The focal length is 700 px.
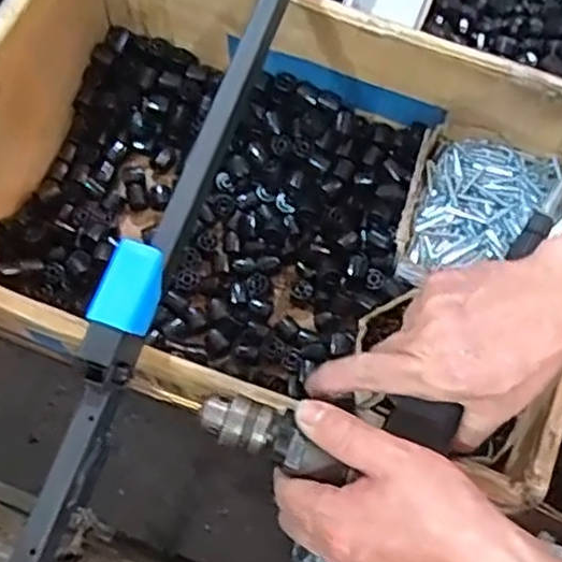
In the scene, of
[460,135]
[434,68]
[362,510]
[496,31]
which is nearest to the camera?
[362,510]

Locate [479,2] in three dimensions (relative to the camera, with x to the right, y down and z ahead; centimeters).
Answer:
(21.6, -30.0, 76.6)

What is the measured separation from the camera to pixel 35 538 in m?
0.41

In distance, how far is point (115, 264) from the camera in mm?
441

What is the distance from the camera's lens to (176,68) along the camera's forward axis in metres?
0.74

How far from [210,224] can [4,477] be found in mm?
304

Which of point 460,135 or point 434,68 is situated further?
point 460,135

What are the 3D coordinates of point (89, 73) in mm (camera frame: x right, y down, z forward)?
(-192, -209, 742)

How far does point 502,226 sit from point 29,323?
41.1 centimetres

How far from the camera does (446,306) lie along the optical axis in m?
0.42

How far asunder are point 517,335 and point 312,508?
6.19 inches

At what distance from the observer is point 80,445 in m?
0.42

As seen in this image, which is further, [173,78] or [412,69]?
[173,78]

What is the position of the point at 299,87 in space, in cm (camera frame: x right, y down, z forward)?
(2.0, -19.2, 71.7)

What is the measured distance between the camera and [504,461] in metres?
0.55

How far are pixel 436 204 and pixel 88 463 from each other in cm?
39.4

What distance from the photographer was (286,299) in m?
0.69

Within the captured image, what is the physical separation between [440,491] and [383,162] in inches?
15.85

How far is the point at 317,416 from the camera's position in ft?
1.39

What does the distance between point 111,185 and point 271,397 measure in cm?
35.1

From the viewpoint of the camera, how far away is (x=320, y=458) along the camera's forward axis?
0.42 m

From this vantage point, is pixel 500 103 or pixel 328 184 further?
pixel 328 184

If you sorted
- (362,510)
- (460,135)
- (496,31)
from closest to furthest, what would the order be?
1. (362,510)
2. (460,135)
3. (496,31)
